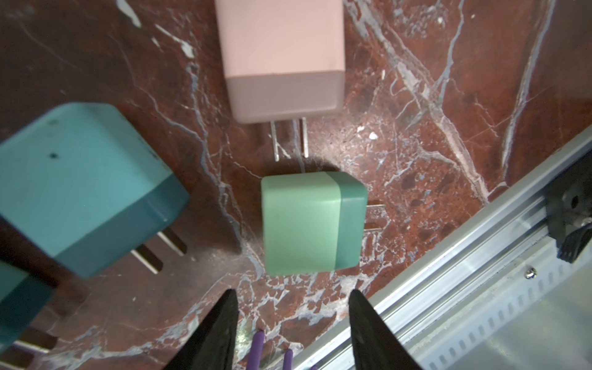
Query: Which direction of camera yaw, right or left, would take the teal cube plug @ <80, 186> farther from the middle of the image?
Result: Right
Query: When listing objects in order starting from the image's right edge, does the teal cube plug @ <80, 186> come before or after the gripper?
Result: After
